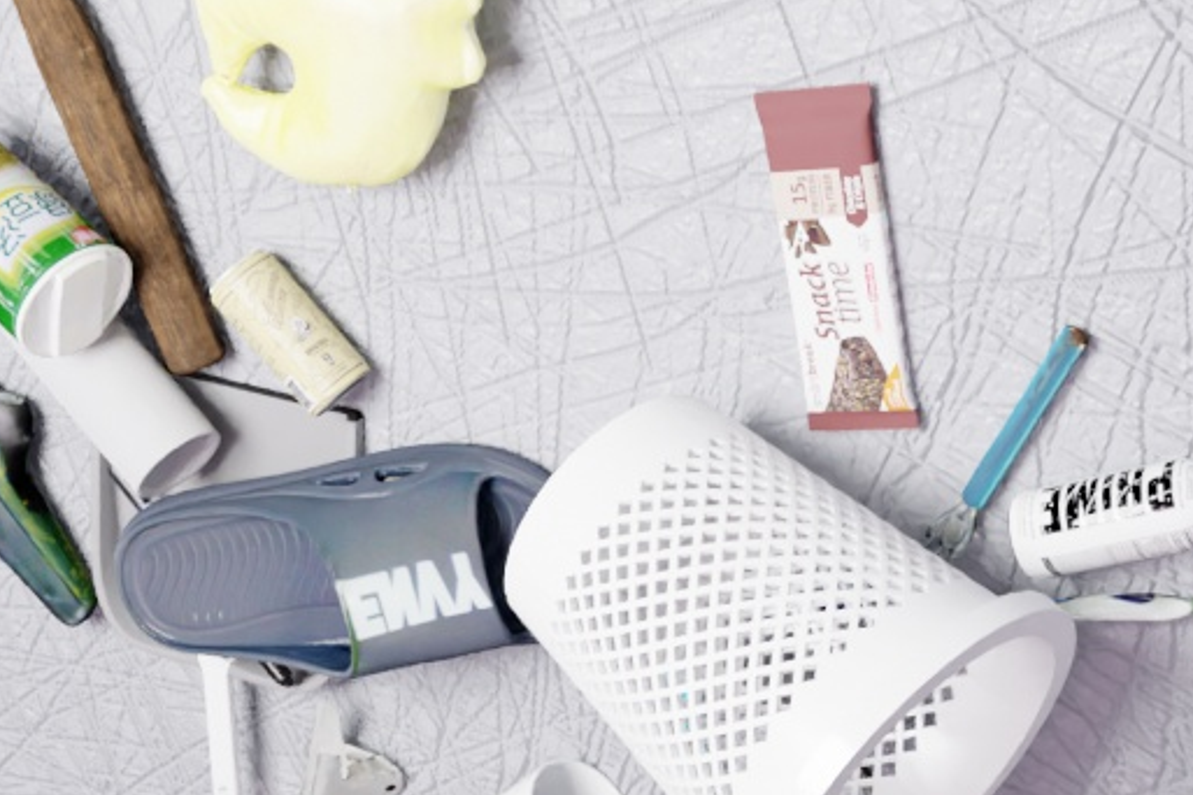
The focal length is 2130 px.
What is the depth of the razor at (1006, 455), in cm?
96.6
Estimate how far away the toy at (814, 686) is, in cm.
105.6
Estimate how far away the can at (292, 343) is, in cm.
106.7
